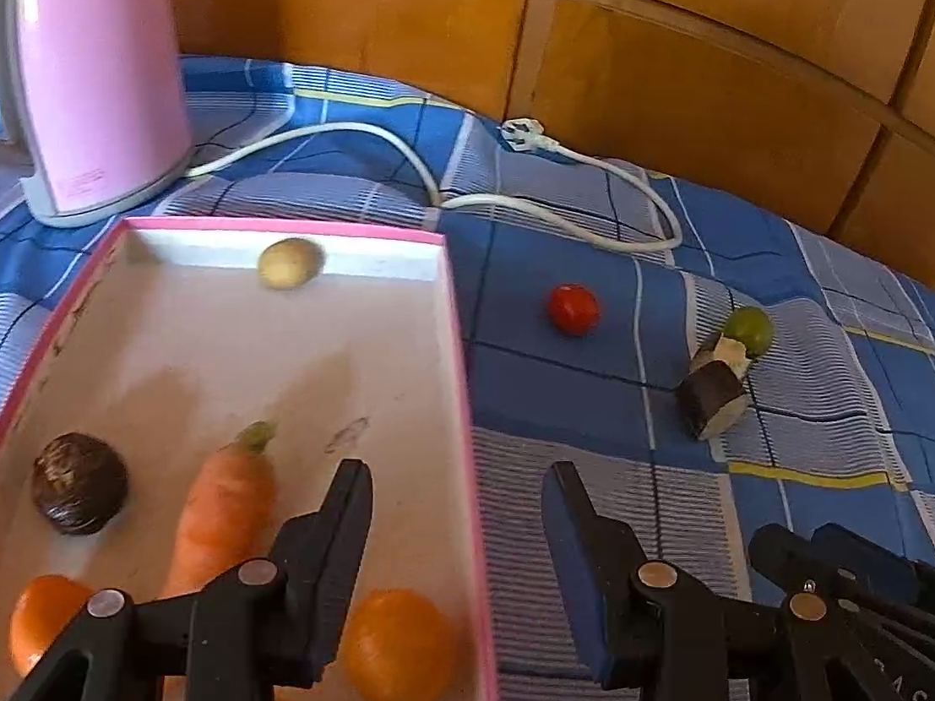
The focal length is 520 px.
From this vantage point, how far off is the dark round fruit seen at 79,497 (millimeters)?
143
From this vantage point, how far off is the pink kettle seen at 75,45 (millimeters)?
210
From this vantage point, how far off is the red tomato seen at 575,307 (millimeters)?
273
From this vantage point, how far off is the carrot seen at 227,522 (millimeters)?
147
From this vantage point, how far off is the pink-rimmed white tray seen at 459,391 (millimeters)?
199
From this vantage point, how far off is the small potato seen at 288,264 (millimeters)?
255
